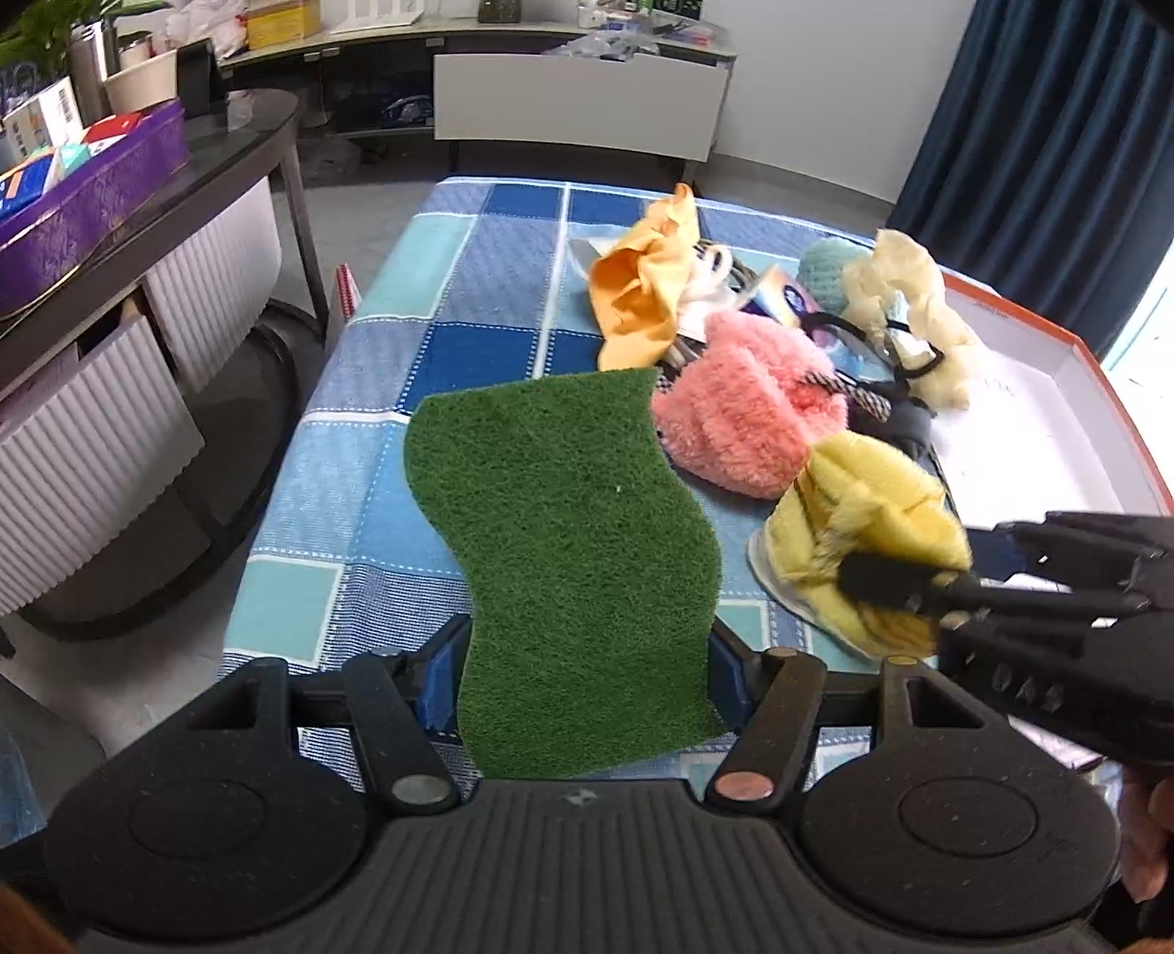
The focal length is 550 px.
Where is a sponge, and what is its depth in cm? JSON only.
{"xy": [566, 558], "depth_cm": 12.9}
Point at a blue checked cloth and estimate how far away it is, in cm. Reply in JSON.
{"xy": [470, 309], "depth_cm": 28.6}
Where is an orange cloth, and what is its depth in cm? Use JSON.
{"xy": [646, 294], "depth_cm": 22.4}
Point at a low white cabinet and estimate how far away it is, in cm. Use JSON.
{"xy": [580, 103], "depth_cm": 92.9}
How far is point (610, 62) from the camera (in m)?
0.846
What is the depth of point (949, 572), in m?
0.148
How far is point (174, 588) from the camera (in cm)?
52.7
